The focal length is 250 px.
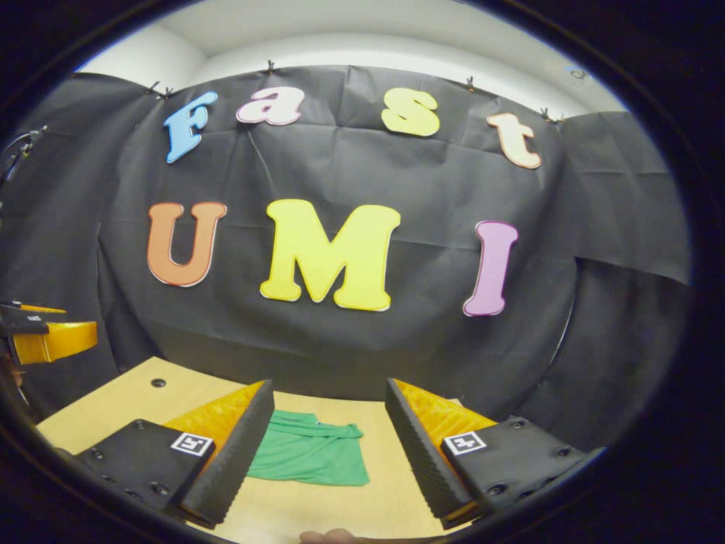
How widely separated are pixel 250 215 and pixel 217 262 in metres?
0.18

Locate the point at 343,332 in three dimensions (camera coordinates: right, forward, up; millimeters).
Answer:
(-48, 628, -183)

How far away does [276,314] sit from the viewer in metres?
0.62

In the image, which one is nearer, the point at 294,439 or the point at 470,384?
the point at 294,439

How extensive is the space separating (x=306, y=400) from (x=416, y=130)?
3.323 feet

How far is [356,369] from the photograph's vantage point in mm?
646

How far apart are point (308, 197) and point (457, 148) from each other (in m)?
0.51

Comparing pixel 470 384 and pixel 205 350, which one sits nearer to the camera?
pixel 205 350

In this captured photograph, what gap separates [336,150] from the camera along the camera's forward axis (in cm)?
61.8

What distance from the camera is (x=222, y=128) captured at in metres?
0.57

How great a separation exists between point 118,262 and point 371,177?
0.93 metres

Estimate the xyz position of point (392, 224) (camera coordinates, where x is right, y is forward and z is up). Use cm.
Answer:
(8.0, 62.4, 14.2)

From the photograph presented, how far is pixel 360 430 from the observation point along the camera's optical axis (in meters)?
0.52

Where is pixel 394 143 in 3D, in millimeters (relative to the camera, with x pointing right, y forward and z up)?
(111, 627, 430)

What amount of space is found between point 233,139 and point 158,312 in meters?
0.69

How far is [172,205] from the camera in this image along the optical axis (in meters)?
0.56

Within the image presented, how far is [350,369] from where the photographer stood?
0.64m

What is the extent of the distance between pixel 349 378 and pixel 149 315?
2.297 feet

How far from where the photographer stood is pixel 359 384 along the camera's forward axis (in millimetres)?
659

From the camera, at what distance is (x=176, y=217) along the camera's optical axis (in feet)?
1.87
